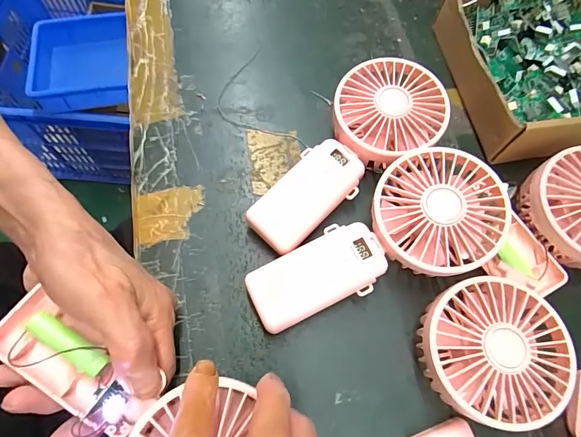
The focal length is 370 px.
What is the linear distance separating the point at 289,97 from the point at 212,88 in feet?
0.232

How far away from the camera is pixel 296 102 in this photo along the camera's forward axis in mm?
339

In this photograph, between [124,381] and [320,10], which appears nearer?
[124,381]

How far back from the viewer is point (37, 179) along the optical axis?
0.757ft

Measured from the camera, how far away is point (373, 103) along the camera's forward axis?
0.289 meters

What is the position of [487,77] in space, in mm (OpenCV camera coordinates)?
(158, -113, 299)

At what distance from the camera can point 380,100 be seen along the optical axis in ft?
0.949

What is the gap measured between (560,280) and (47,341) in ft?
1.118

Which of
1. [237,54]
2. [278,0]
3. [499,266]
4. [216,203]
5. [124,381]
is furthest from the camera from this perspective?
[278,0]

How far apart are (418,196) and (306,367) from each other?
0.142 metres

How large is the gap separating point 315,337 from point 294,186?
0.111 m

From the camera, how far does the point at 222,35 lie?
36.3 cm

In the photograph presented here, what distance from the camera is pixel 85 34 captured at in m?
0.829

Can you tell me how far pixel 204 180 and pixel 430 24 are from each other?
0.277 m

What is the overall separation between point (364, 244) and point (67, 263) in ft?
0.589

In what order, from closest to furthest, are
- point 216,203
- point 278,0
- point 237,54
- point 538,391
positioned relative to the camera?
1. point 538,391
2. point 216,203
3. point 237,54
4. point 278,0

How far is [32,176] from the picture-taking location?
0.231 m

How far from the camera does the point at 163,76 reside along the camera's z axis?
13.42 inches

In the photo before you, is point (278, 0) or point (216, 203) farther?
point (278, 0)

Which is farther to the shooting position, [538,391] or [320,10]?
[320,10]

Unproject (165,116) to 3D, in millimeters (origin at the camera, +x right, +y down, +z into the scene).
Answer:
(-111, -90, 328)

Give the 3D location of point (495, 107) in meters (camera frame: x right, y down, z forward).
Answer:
(0.168, -0.091, 0.305)

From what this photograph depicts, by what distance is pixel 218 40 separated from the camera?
361 millimetres
